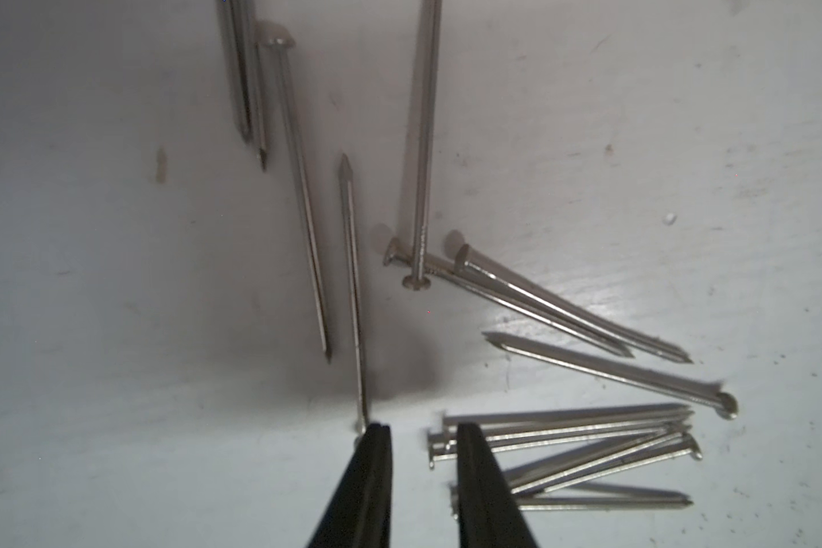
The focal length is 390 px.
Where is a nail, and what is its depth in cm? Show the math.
Location: (700, 392)
Edge pixels: (493, 331), (737, 406)
Size in the image = sqrt((737 - 493)**2 + (406 - 331)**2) = 255 px
Physical size ~ 7.6 cm
Depth = focal length * physical size / size in the image = 390 * 7.6 / 255 = 11.6 cm
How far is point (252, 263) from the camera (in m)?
0.096
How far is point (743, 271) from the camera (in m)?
0.106
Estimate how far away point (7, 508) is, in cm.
10.9
